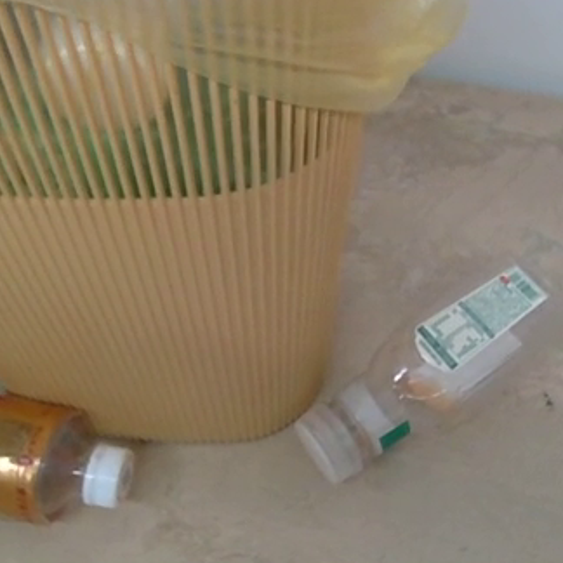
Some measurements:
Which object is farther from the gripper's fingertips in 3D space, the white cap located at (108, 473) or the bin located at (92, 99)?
the white cap
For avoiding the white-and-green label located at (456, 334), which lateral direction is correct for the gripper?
left
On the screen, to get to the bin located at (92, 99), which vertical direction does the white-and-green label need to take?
up
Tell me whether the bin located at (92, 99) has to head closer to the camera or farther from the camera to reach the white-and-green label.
farther
